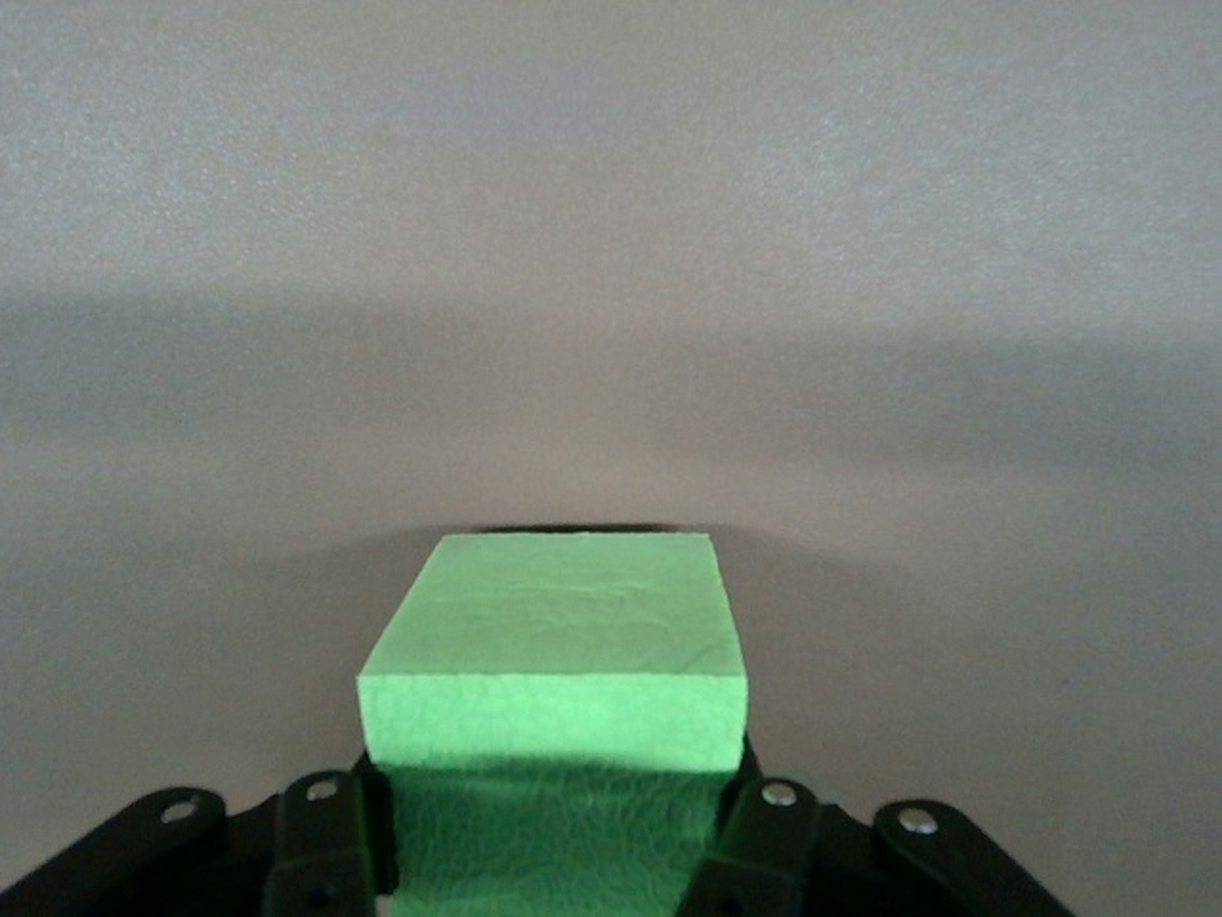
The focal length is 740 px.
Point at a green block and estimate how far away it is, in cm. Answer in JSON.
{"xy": [554, 679], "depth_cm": 11.5}
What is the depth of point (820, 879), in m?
0.103
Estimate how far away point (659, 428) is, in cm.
16.9
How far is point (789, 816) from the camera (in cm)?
10.9
